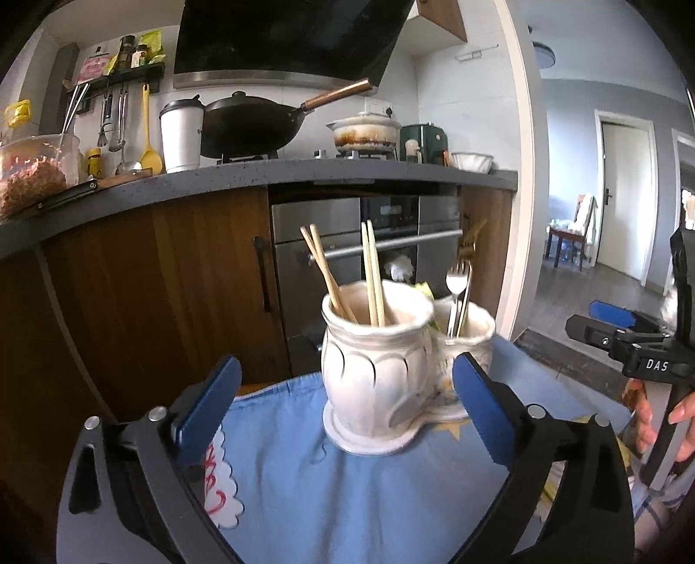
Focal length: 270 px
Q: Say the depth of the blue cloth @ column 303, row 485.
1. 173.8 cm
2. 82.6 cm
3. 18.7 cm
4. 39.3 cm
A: 3.
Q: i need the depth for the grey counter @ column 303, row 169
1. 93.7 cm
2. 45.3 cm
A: 2.
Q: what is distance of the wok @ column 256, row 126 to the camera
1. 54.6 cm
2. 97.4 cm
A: 1.
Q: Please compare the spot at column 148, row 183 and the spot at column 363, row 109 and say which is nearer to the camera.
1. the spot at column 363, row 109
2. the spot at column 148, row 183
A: 2.
